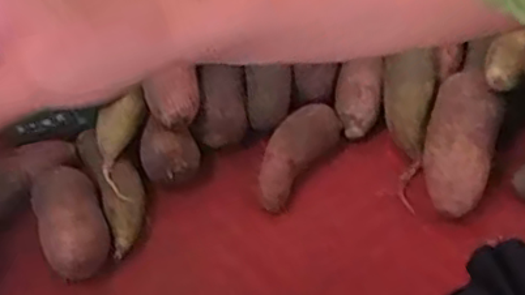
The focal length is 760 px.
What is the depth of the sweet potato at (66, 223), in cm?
79.7
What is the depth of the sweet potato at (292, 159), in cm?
85.4
